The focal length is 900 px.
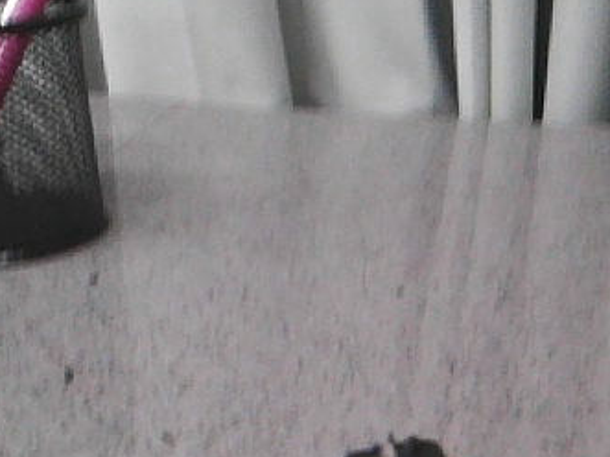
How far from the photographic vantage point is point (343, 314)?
0.34 m

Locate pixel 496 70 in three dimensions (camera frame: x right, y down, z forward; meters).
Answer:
(0.129, -0.106, 0.603)

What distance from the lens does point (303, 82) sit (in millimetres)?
648

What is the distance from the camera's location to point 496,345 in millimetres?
319

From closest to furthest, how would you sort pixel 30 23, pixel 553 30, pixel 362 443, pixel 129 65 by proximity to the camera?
pixel 362 443 → pixel 30 23 → pixel 553 30 → pixel 129 65

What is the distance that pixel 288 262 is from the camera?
389mm

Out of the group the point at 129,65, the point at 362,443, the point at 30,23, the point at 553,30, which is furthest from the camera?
the point at 129,65

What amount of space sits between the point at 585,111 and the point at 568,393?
1.167ft

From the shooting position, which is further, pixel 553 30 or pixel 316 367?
pixel 553 30

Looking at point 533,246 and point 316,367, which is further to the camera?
point 533,246

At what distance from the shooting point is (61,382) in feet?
0.99

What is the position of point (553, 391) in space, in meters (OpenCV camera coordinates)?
(0.082, 0.054, 0.289)

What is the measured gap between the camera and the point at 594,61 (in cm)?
58.9

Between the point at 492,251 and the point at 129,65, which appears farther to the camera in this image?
the point at 129,65

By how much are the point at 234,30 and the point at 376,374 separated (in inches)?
14.44

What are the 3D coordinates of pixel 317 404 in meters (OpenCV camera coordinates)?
(0.004, 0.056, 0.288)

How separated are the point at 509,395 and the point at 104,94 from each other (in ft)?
1.47

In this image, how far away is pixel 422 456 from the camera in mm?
106

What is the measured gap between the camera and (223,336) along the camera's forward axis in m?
0.33

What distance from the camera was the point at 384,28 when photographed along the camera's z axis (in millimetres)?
626

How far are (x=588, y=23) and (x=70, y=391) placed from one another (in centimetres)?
42.6

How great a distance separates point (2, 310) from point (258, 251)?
0.350ft

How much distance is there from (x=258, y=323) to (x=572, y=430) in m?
0.12
